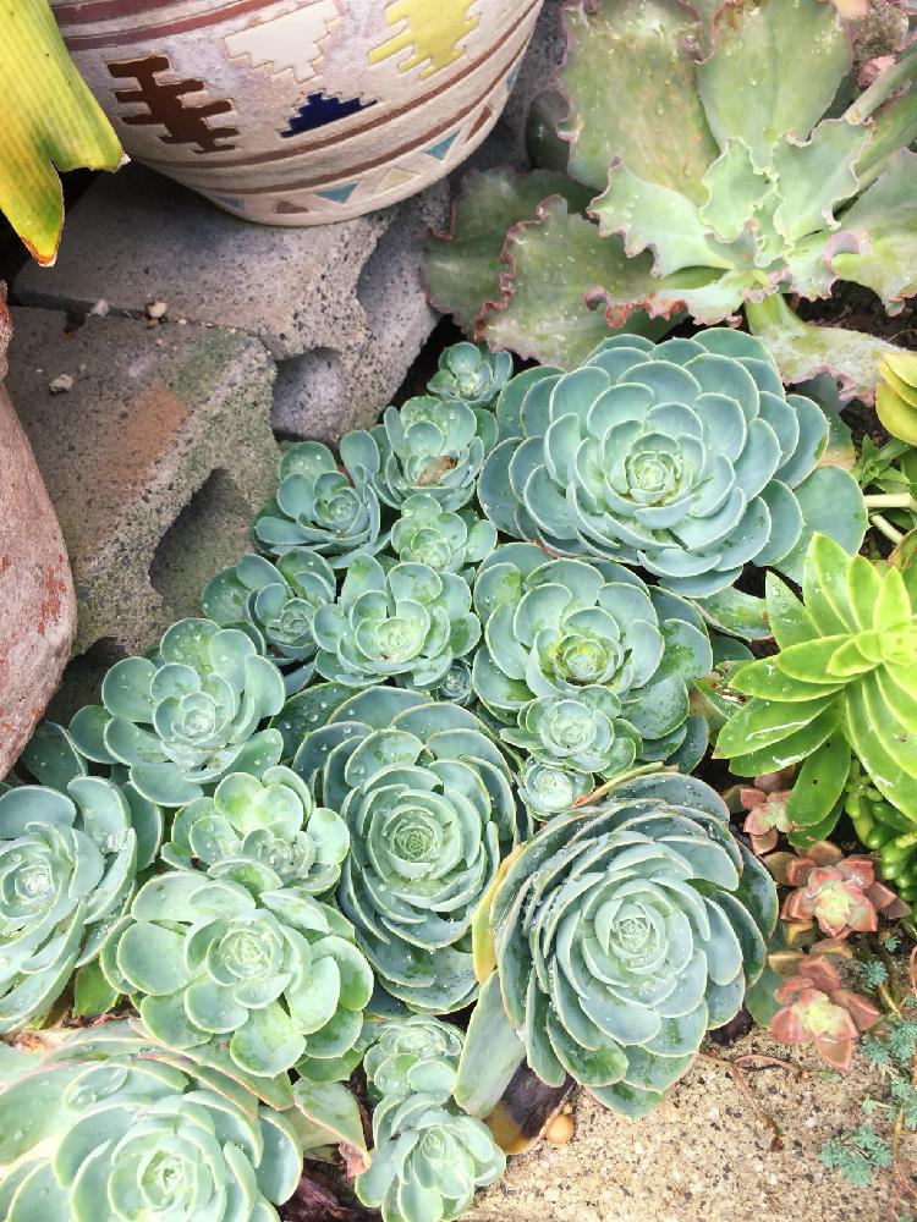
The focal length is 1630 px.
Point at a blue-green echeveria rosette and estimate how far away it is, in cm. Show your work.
Location: (673, 464)
Edges: (493, 453), (852, 479)
Apparent size = sqrt((852 - 493)**2 + (479 - 453)**2) = 360 px
Physical size ~ 17.5 cm
Depth = focal length * physical size / apparent size = 1630 * 17.5 / 360 = 79.2 cm
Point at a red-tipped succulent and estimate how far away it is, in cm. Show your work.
Location: (835, 891)
Edges: (768, 863), (902, 914)
Apparent size = sqrt((902 - 768)**2 + (914 - 863)**2) = 143 px
Physical size ~ 6.6 cm
Depth = focal length * physical size / apparent size = 1630 * 6.6 / 143 = 75.2 cm
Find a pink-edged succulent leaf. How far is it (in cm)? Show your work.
Location: (561, 290)
Edges: (510, 346), (605, 238)
Apparent size = sqrt((605 - 510)**2 + (346 - 238)**2) = 144 px
Physical size ~ 8.0 cm
Depth = focal length * physical size / apparent size = 1630 * 8.0 / 144 = 90.6 cm
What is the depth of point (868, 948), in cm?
79.8
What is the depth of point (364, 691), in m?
0.777
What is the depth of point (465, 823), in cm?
73.4
